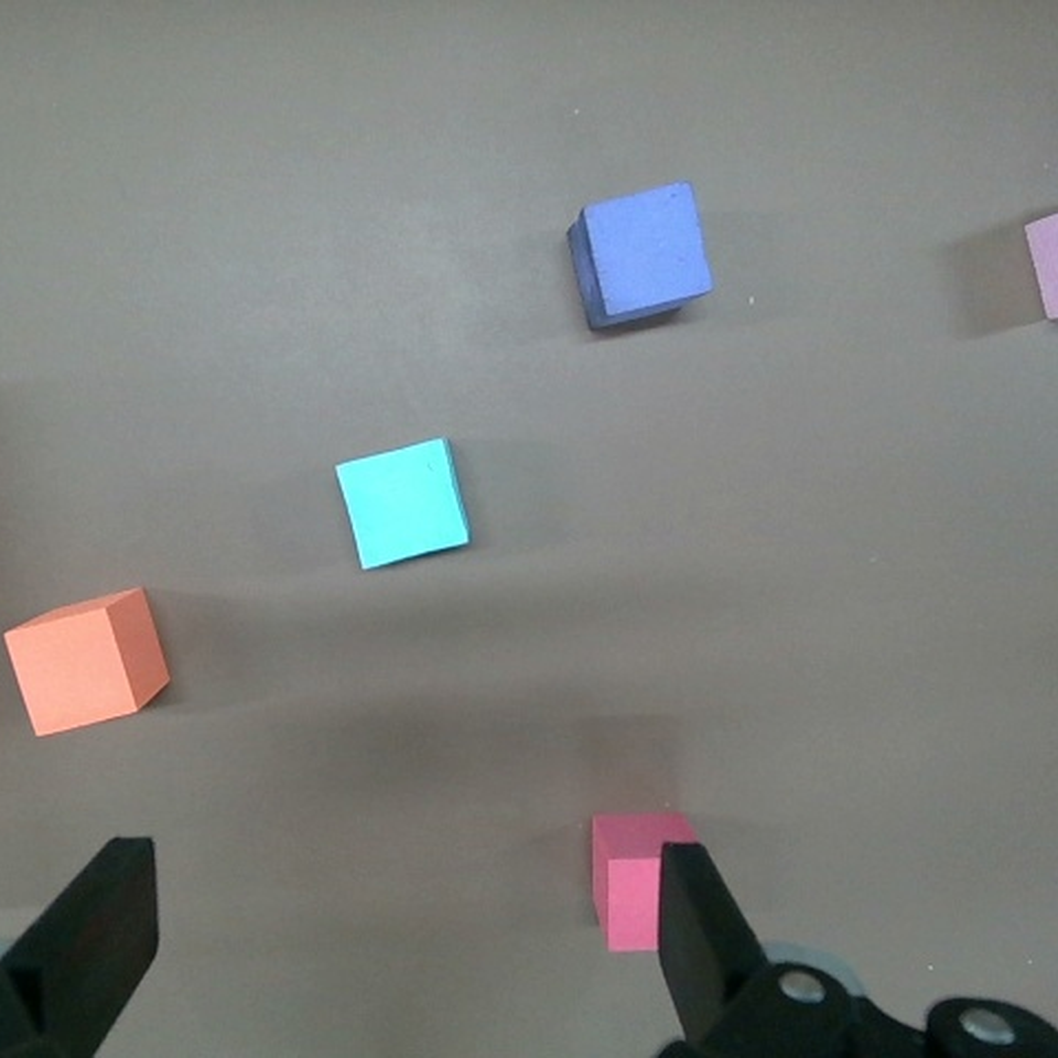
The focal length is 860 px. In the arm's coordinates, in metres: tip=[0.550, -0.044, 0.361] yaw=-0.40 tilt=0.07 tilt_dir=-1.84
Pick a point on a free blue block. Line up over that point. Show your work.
Free blue block: at (638, 243)
Where the gripper would land: (443, 545)
Error right in the image ≈ 0.108 m
Error up in the image ≈ 0.168 m
Image right, in the arm's axes = (cos(yaw), sin(yaw)) = (cos(-0.40), sin(-0.40)) = (0.921, -0.389)
Image up, in the arm's axes = (-sin(yaw), cos(yaw)) = (0.389, 0.921)
Move = error right × image right + error up × image up = 0.108 × (0.921, -0.389) + 0.168 × (0.389, 0.921) = (0.165, 0.113) m
Target = tip + move = (0.550, -0.044) + (0.165, 0.113) = (0.715, 0.069) m
Length of the move = √(0.165² + 0.113²) = 0.200 m
Already lined up (within 0.02 m)? 0.200 ≥ 0.02, so no
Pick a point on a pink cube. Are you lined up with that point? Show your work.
Pink cube: at (627, 843)
Where the gripper would land: (443, 545)
Error right in the image ≈ 0.108 m
Error up in the image ≈ -0.180 m
Image right, in the arm's axes = (cos(yaw), sin(yaw)) = (cos(-0.40), sin(-0.40)) = (0.921, -0.389)
Image up, in the arm's axes = (-sin(yaw), cos(yaw)) = (0.389, 0.921)
Move = error right × image right + error up × image up = 0.108 × (0.921, -0.389) + (-0.180) × (0.389, 0.921) = (0.029, -0.208) m
Target = tip + move = (0.550, -0.044) + (0.029, -0.208) = (0.579, -0.252) m
Length of the move = √(0.029² + (-0.208)²) = 0.210 m
Lined up (within 0.02 m)? 0.210 ≥ 0.02, so no
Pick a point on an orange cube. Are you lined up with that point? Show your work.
Orange cube: at (89, 660)
Where the gripper would land: (443, 545)
Error right in the image ≈ -0.197 m
Error up in the image ≈ -0.048 m
Image right, in the arm's axes = (cos(yaw), sin(yaw)) = (cos(-0.40), sin(-0.40)) = (0.921, -0.389)
Image up, in the arm's axes = (-sin(yaw), cos(yaw)) = (0.389, 0.921)
Move = error right × image right + error up × image up = -0.197 × (0.921, -0.389) + (-0.048) × (0.389, 0.921) = (-0.200, 0.032) m
Target = tip + move = (0.550, -0.044) + (-0.200, 0.032) = (0.350, -0.012) m
Length of the move = √((-0.200)² + 0.032²) = 0.203 m
Lined up (within 0.02 m)? 0.203 ≥ 0.02, so no
